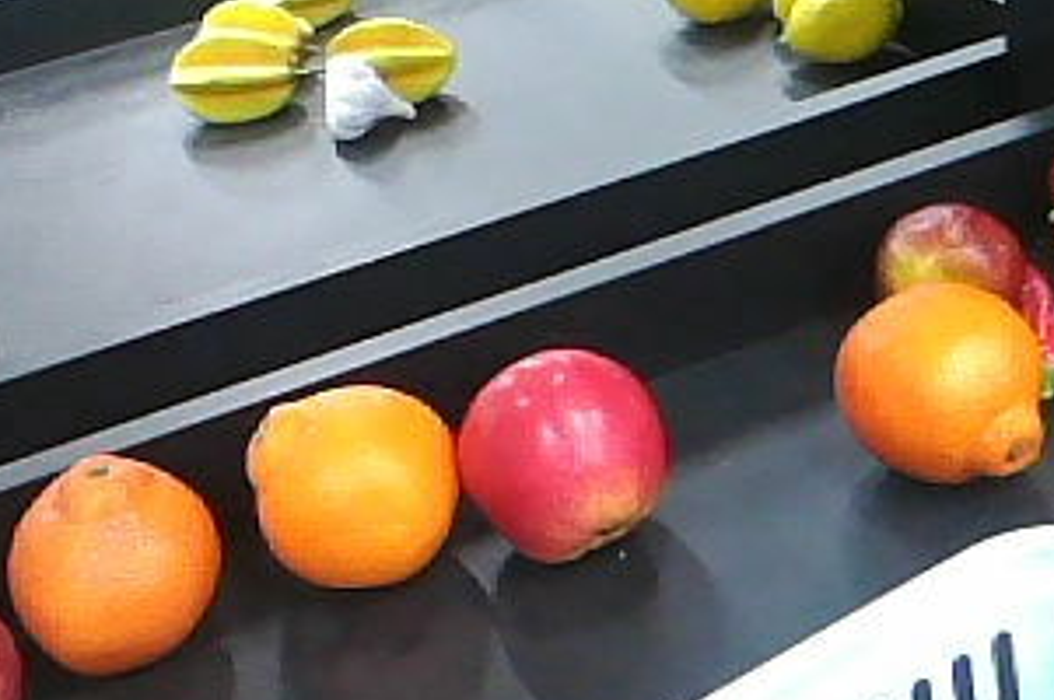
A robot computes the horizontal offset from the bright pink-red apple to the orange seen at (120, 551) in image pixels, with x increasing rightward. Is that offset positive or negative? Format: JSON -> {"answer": "negative"}
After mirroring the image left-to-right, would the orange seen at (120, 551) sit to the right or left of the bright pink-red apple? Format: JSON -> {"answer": "right"}
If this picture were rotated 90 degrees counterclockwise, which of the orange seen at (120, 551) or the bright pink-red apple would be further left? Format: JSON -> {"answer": "the bright pink-red apple"}
